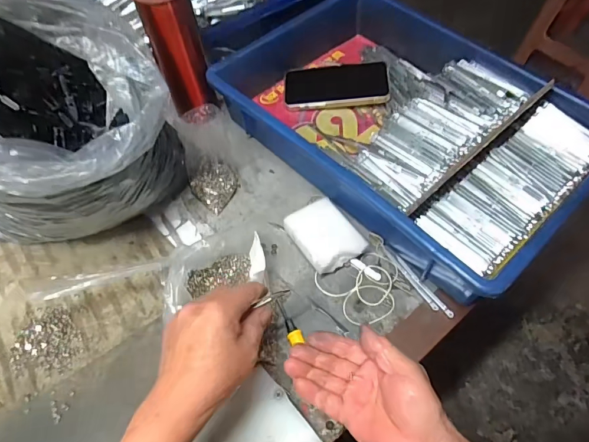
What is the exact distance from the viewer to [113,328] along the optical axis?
410mm

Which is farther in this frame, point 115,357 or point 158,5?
point 158,5

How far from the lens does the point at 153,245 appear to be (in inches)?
18.22

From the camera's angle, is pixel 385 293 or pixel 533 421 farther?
pixel 533 421

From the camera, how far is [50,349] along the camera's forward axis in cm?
39.9

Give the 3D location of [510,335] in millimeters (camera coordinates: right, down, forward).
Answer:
(563, 300, 972)

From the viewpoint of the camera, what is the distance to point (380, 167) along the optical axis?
0.474 metres

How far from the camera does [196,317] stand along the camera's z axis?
0.283m

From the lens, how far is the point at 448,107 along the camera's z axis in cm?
48.5

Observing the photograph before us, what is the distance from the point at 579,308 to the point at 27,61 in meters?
1.256

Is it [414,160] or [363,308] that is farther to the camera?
[414,160]

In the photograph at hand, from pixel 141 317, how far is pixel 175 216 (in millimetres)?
128

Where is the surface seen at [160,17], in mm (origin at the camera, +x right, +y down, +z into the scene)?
(-142, -215, 456)

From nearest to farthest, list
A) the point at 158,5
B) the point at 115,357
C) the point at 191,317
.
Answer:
the point at 191,317
the point at 115,357
the point at 158,5

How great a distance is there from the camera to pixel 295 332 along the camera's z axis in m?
0.386

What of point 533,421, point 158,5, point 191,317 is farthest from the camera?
point 533,421

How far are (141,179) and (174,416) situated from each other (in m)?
0.241

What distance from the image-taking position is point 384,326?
0.395m

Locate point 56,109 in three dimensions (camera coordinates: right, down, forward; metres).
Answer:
(-0.214, -0.098, 0.381)

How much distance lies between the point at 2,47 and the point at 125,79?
10.0cm

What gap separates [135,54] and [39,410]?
33.6 cm

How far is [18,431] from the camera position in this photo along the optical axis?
359 mm

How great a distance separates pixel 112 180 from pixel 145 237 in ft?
0.422
